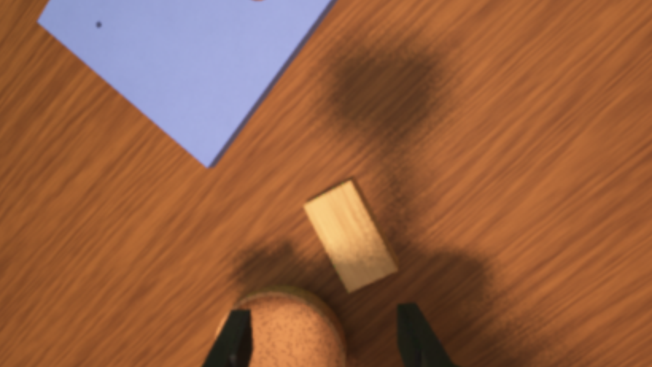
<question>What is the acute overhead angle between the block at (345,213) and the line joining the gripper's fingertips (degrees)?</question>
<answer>About 64°.</answer>
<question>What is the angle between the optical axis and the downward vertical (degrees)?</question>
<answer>About 11°.</answer>
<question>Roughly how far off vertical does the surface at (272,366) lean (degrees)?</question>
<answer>About 43°.</answer>
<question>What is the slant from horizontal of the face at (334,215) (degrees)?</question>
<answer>About 0°.</answer>
